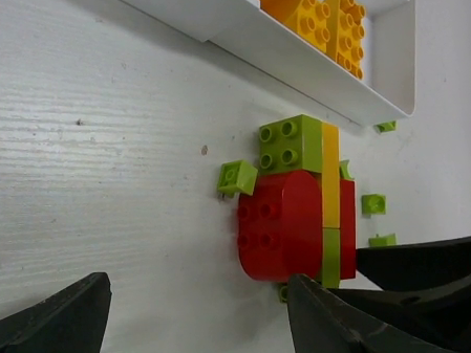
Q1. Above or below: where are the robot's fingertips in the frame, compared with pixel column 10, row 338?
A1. above

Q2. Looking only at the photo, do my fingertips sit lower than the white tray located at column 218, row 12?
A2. yes

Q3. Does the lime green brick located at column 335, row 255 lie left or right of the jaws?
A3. right

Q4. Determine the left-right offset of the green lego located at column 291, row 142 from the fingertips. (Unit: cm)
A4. right: 4.7cm

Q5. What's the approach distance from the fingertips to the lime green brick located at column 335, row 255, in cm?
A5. 6.6cm

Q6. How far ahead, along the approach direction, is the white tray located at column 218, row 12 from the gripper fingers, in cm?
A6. 12.3cm

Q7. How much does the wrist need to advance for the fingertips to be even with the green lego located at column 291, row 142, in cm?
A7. 10.8cm

